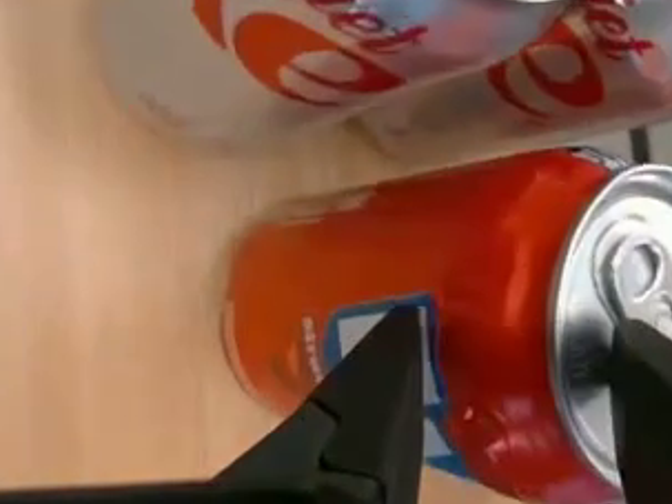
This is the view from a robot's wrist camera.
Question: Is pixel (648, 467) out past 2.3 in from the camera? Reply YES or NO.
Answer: YES

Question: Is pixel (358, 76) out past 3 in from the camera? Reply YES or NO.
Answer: YES

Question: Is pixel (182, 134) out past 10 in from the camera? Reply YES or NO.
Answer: NO

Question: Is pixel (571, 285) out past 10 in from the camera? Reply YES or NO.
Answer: NO

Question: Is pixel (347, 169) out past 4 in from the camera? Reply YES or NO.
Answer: YES

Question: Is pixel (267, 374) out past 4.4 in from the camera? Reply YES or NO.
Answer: YES

